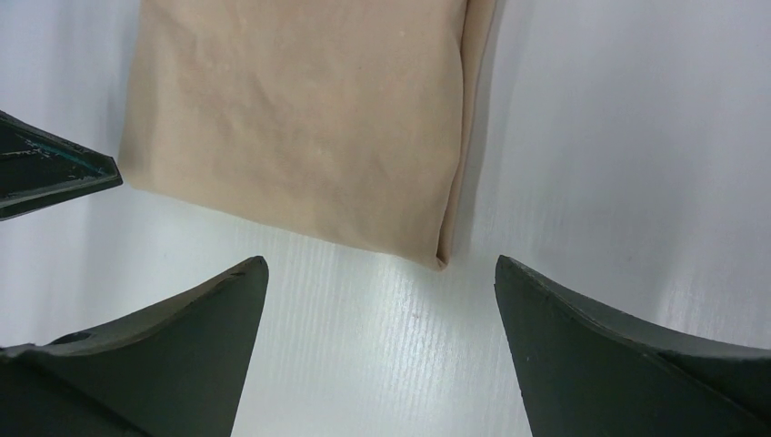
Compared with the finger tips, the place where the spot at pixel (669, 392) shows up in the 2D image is lower.
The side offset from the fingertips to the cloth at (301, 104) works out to 1.8 inches left.
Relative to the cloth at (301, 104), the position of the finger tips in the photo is lower.
